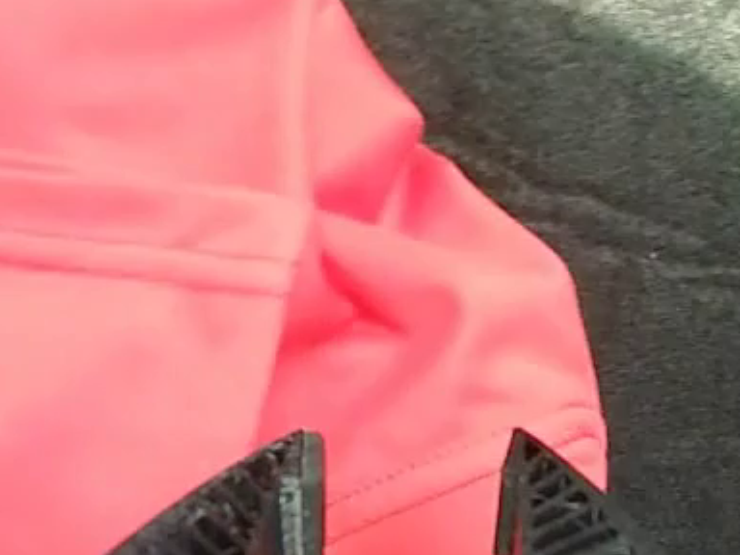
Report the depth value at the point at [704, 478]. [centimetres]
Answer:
21
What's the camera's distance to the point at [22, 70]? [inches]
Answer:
7
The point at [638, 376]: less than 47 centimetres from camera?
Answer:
Yes
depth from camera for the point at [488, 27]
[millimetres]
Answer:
201
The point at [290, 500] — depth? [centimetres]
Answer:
12
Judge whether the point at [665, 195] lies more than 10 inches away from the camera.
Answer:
No
